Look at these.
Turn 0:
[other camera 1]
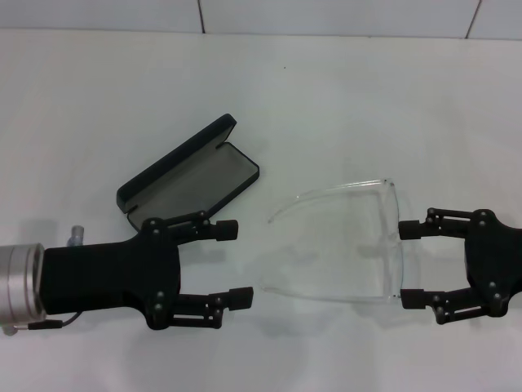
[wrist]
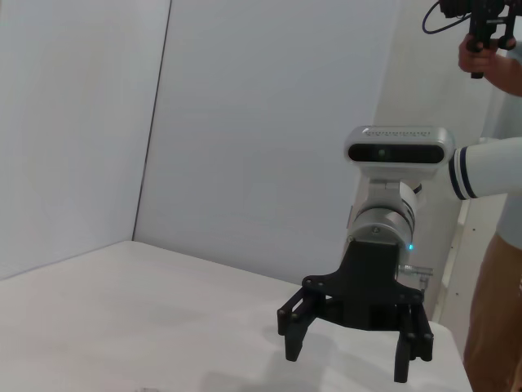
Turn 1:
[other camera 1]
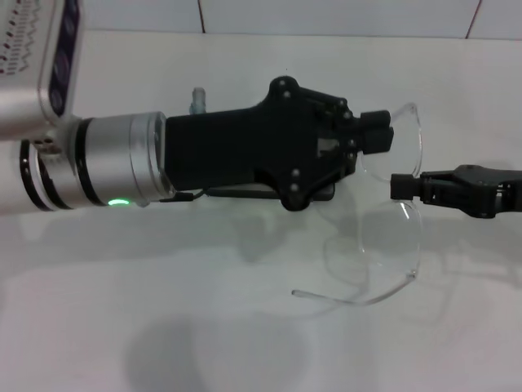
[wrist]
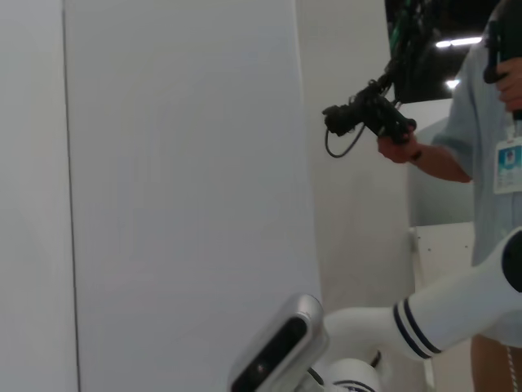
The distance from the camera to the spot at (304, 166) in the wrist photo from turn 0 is 0.91 m.
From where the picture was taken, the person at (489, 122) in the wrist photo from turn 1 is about 1.04 m away.
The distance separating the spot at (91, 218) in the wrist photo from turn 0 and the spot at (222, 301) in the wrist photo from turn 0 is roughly 0.27 m.
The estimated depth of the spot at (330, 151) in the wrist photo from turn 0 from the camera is 0.90 m.
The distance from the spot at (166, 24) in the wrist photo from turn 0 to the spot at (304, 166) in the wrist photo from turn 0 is 0.37 m.
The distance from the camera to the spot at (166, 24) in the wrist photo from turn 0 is 0.93 m.
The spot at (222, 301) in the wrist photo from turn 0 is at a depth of 0.74 m.
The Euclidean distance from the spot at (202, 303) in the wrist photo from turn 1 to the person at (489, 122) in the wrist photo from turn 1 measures 0.70 m.
